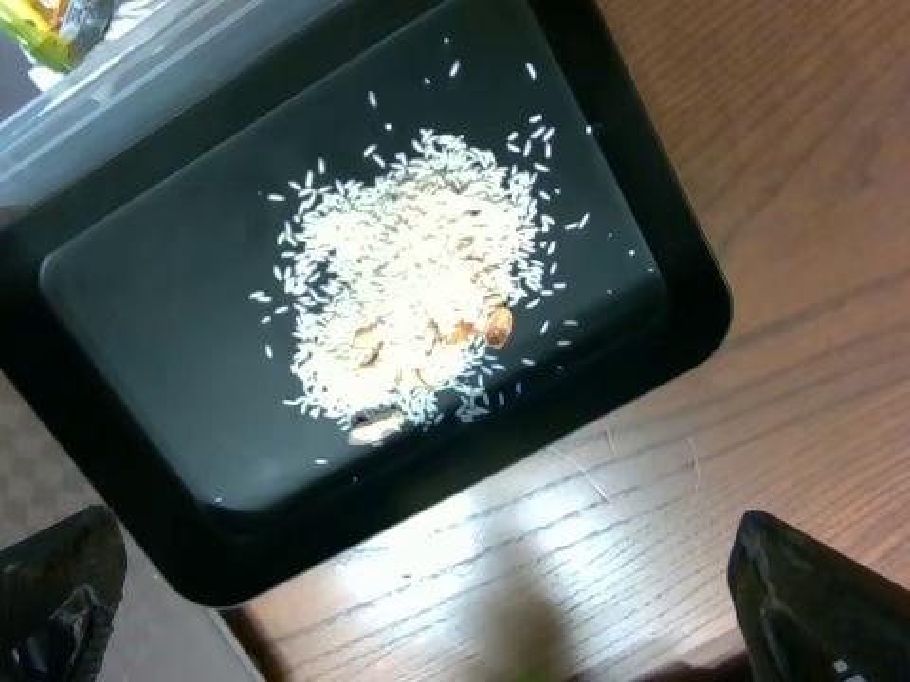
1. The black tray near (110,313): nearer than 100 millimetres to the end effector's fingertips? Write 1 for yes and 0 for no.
0
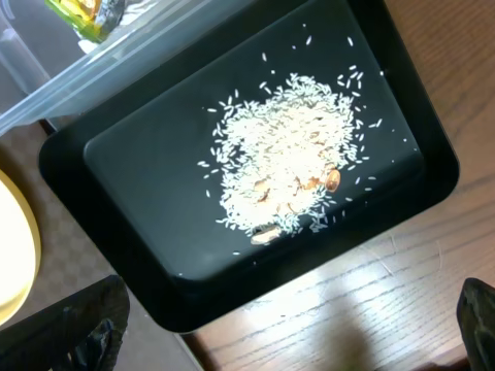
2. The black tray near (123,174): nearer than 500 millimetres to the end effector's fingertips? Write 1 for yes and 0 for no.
1
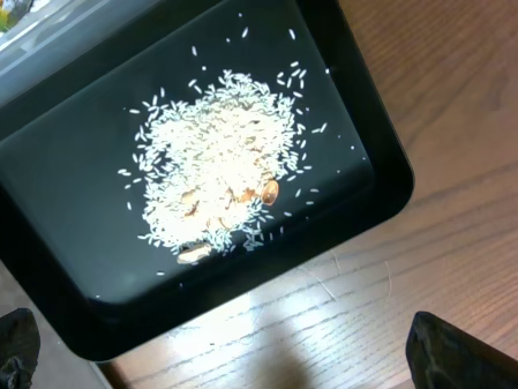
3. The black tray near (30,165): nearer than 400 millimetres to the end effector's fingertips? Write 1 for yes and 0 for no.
1
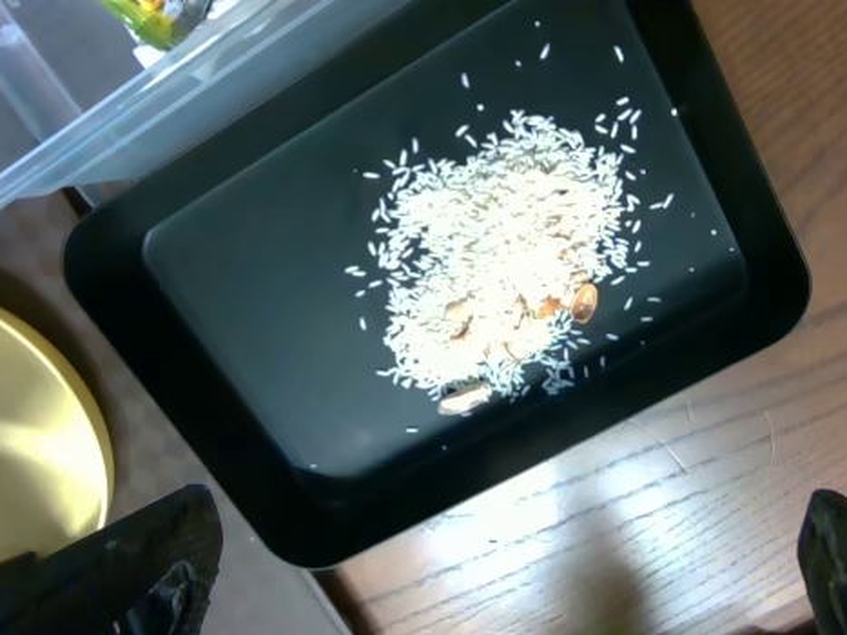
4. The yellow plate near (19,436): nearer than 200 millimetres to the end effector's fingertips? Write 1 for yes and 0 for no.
0
